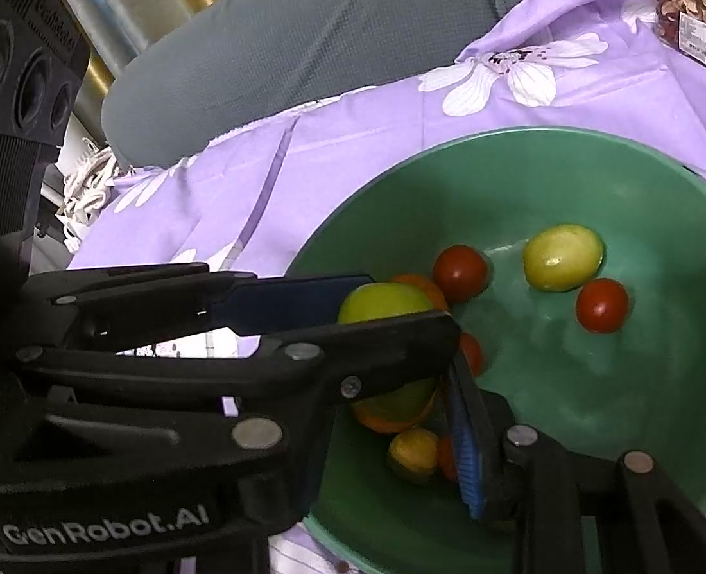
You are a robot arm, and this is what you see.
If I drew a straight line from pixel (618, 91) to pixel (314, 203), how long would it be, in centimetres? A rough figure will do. Approximately 29 centimetres.
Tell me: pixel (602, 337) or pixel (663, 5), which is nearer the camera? Pixel (602, 337).
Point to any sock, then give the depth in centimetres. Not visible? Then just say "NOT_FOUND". NOT_FOUND
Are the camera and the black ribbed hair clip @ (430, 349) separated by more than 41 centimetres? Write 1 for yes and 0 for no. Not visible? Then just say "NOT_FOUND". NOT_FOUND
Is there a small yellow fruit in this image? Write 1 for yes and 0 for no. 1
